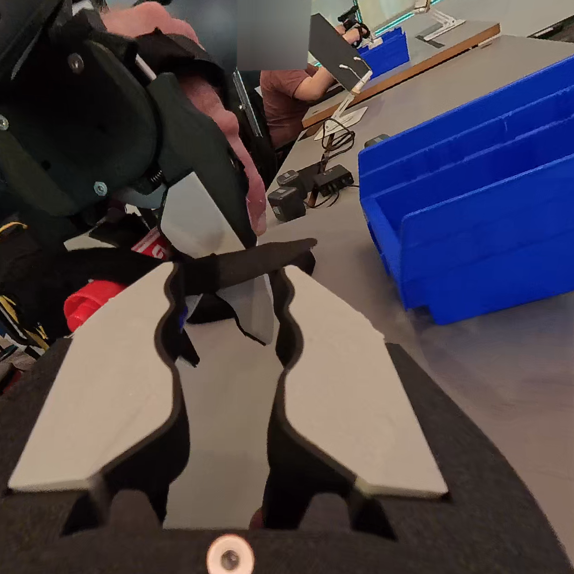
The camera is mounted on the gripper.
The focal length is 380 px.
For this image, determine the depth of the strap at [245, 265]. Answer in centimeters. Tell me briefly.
The distance between the lens and the strap at [245, 265] is 14.4 centimeters.

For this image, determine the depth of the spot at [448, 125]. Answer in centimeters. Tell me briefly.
The distance between the lens and the spot at [448, 125] is 42.5 centimeters.

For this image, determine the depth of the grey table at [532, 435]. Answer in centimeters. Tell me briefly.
The distance between the lens and the grey table at [532, 435] is 22.0 centimeters.

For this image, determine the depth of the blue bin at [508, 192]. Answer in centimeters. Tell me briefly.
The distance between the lens and the blue bin at [508, 192] is 24.9 centimeters.

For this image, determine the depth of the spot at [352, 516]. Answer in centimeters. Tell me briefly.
The distance between the lens and the spot at [352, 516] is 6.6 centimeters.

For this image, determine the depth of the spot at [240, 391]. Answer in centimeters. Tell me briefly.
The distance between the lens and the spot at [240, 391] is 33.5 centimeters.

